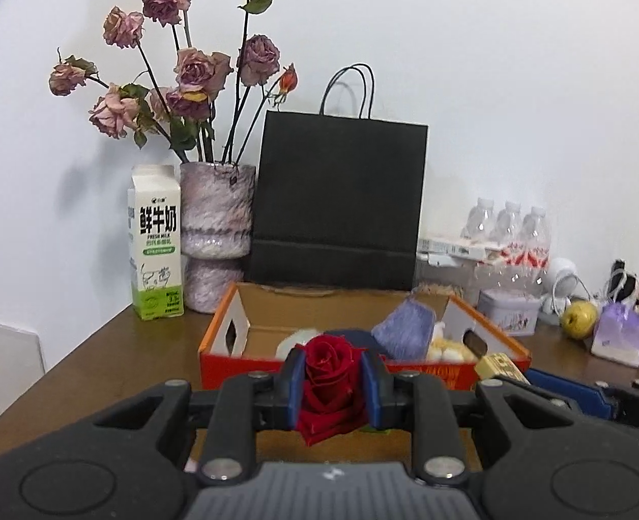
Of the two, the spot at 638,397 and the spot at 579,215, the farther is the spot at 579,215.
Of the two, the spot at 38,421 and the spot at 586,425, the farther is the spot at 38,421.
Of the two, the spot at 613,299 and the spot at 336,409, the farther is the spot at 613,299.
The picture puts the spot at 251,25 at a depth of sixty-two centimetres.
